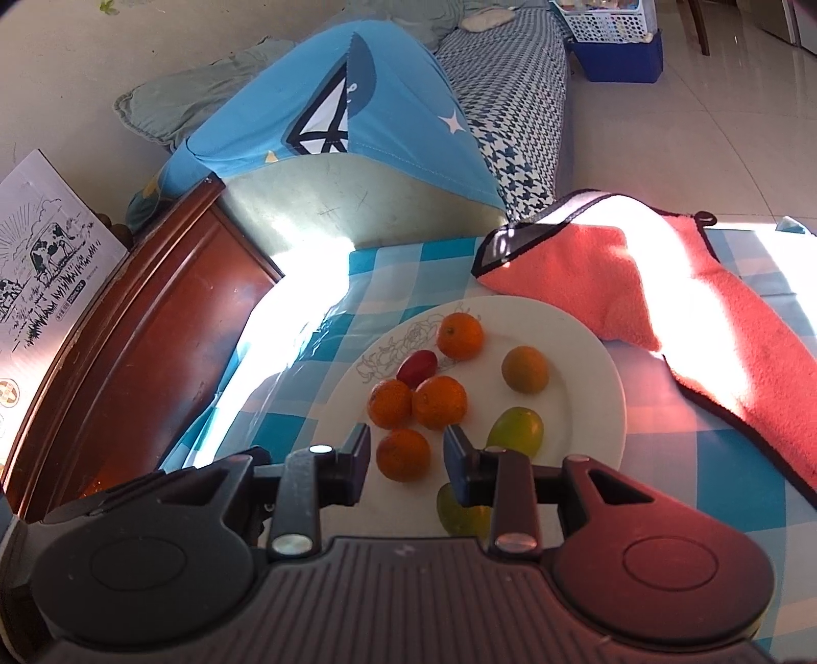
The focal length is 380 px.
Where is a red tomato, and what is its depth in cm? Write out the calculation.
Position in the image: (417, 368)
Endpoints: (400, 380), (436, 355)
Size in the image = √((436 - 400)² + (380 - 355)²) = 44 px
Physical size ≈ 3.0 cm
Depth = focal length × physical size / size in the image = 380 × 3.0 / 44 = 25.9 cm
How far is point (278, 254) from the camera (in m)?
0.486
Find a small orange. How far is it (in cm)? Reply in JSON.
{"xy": [404, 455], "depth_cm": 20.9}
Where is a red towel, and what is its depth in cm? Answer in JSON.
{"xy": [690, 307], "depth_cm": 16.3}
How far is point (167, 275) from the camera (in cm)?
36.8
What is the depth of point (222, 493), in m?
0.069
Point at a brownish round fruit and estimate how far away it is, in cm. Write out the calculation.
Position in the image: (525, 369)
Endpoints: (524, 394), (527, 345)
Size in the image = √((527 - 524)² + (394 - 345)²) = 49 px
Physical size ≈ 2.8 cm
Depth = focal length × physical size / size in the image = 380 × 2.8 / 49 = 21.7 cm
